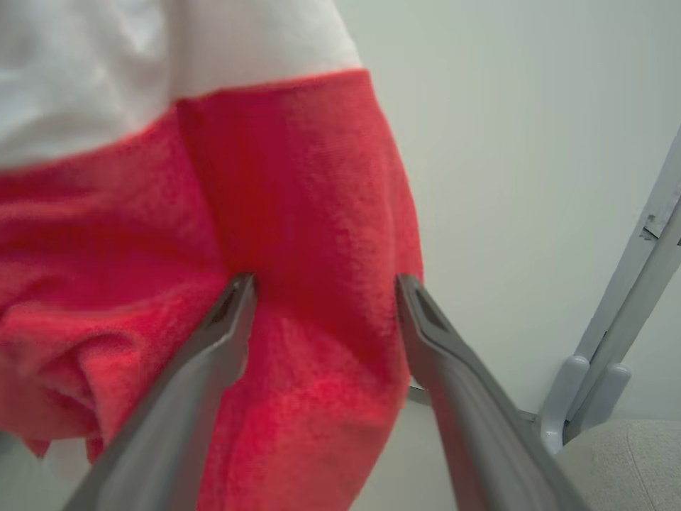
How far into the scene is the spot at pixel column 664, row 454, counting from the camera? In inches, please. It's 13.8 in away.
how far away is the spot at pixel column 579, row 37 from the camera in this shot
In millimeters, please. I'd estimate 475 mm.
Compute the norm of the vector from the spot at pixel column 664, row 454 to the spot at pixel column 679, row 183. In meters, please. I'd say 0.380 m.
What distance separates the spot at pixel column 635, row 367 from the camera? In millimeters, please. It's 626 mm away.
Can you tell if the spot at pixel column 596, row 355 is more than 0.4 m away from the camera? Yes.
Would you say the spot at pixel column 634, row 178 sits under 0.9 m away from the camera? Yes.
